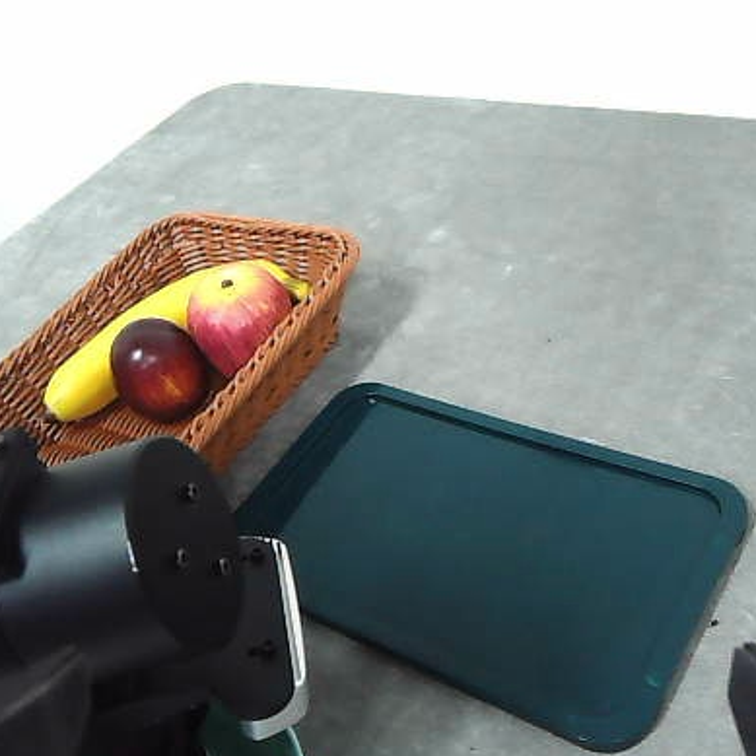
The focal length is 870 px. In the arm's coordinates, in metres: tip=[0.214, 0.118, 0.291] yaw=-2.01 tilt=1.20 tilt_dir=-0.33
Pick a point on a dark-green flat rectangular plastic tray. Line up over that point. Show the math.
Dark-green flat rectangular plastic tray: at (502, 552)
Going straight down, the gripper lands: below the picture
Gap right in the picture ≈ -0.016 m
Gap up in the picture ≈ 0.238 m
Picture right, in the arm's axes = (cos(yaw), sin(yaw)) = (cos(-2.01), sin(-2.01)) = (-0.425, -0.905)
Picture up, in the arm's axes = (-sin(yaw), cos(yaw)) = (0.905, -0.425)
Move = gap right · picture right + gap up · picture up = -0.016 · (-0.425, -0.905) + 0.238 · (0.905, -0.425) = (0.222, -0.087) m
Target = tip + move = (0.214, 0.118) + (0.222, -0.087) = (0.436, 0.031) m
Distance to move = √(0.222² + (-0.087)²) = 0.238 m
Lined up before the move (within 0.02 m)? 0.238 ≥ 0.02, so no
